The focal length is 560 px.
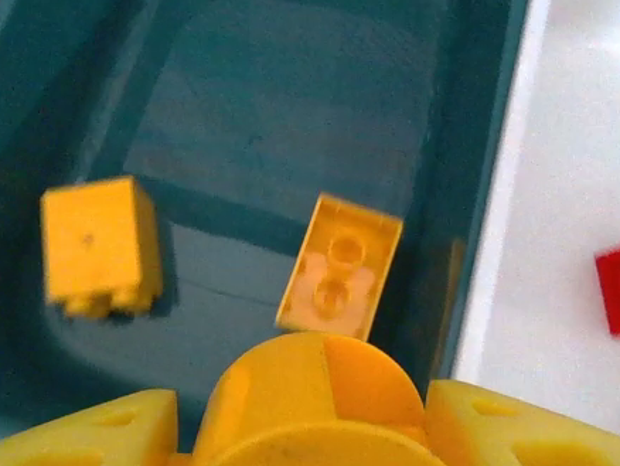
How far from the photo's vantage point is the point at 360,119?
0.23 meters

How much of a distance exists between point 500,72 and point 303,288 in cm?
9.5

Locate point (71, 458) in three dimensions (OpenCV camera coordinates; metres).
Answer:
(-0.030, 0.029, 0.070)

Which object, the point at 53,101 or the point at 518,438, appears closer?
the point at 518,438

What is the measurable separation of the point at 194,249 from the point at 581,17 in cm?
18.2

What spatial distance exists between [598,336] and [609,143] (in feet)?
0.26

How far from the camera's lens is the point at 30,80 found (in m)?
0.19

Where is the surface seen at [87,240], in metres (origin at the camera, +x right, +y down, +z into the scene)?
(-0.076, 0.002, 0.187)

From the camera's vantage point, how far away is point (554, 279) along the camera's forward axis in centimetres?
21.6

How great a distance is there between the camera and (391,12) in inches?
9.65

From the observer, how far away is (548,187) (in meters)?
0.22

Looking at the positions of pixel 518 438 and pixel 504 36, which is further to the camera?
pixel 504 36

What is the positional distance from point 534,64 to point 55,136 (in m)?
0.17

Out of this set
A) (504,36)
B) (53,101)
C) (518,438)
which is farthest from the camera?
(53,101)

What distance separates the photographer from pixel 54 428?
7.5 centimetres

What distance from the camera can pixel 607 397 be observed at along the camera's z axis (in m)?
0.21

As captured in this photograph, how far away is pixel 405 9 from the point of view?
0.24 metres

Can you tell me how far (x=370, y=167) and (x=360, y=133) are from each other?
0.62 inches

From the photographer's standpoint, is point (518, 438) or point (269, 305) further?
point (269, 305)

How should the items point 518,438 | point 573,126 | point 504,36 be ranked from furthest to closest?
1. point 573,126
2. point 504,36
3. point 518,438

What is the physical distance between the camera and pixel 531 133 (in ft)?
0.75

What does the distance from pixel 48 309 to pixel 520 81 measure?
0.599 ft

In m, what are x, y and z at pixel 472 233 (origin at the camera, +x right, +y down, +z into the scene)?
(0.045, 0.000, 0.157)
